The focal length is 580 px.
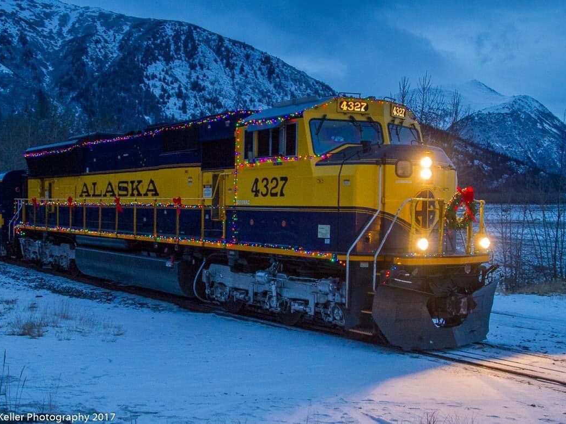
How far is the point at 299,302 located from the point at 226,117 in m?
4.04

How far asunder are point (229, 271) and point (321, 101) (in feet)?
13.5

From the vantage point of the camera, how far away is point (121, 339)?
9410mm

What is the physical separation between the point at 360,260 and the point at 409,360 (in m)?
1.65

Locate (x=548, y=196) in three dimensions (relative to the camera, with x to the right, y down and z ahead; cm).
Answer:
(1063, -61, 2311)

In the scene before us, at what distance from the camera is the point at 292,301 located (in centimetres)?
1036

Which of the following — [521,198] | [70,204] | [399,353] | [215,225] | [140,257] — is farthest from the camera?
[521,198]

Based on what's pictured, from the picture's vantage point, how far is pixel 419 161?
9.40m

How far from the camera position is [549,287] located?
16.9 meters

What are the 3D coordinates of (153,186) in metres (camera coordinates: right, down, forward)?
(-3.28, -0.65, 14.62)

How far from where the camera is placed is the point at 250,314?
12019 mm

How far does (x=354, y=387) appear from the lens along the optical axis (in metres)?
7.02

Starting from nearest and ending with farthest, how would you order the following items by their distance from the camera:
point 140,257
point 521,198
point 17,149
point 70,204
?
point 140,257 → point 70,204 → point 521,198 → point 17,149

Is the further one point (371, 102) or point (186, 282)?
point (186, 282)

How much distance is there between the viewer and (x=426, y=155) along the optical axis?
9.51m

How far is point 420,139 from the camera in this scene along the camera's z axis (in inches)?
437

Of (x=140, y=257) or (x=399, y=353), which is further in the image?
(x=140, y=257)

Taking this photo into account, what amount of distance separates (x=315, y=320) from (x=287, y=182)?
2.78 meters

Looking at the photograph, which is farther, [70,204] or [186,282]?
[70,204]

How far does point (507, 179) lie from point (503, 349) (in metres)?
74.4

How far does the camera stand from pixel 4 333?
9128 mm

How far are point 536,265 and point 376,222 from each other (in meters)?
16.3

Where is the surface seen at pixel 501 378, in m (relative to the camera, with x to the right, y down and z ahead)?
(2.86, 2.18, 7.55)
